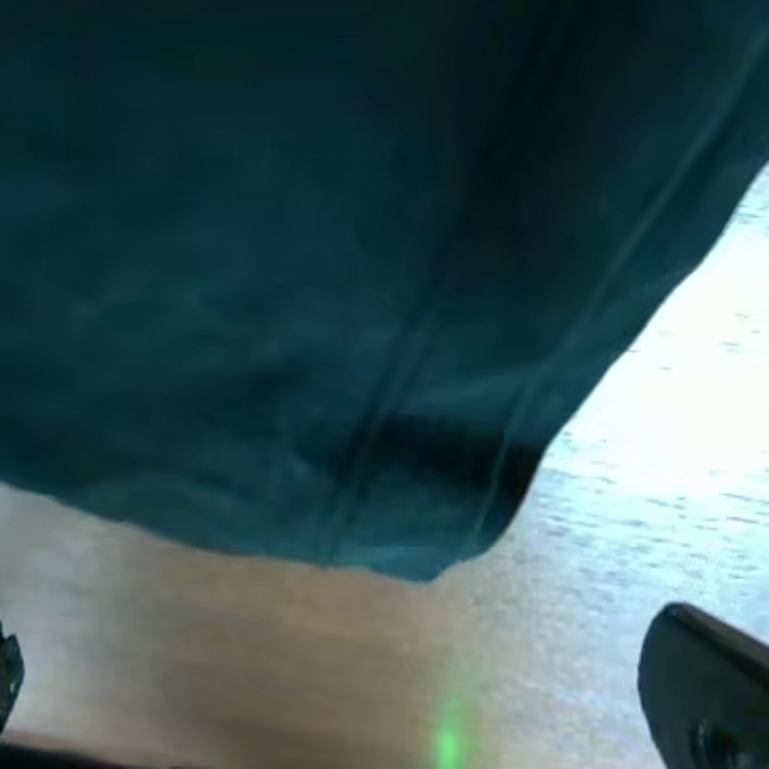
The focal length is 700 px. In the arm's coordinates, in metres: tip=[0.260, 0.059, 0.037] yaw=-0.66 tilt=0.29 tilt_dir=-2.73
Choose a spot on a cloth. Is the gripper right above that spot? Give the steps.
Cloth: pixel (227, 259)
Where the gripper would land: (363, 411)
Gap right in the picture ≈ -0.023 m
Gap up in the picture ≈ 0.030 m
Picture right, in the arm's axes = (cos(yaw), sin(yaw)) = (cos(-0.66), sin(-0.66)) = (0.790, -0.613)
Picture up, in the arm's axes = (-sin(yaw), cos(yaw)) = (0.613, 0.790)
Move = gap right × picture right + gap up × picture up = -0.023 × (0.790, -0.613) + 0.030 × (0.613, 0.790) = (0.000, 0.038) m
New position = tip + move = (0.260, 0.059) + (0.000, 0.038) = (0.260, 0.097) m
Distance to move = √(0.000² + 0.038²) = 0.038 m
Lined up (within 0.02 m)? 0.038 ≥ 0.02, so no
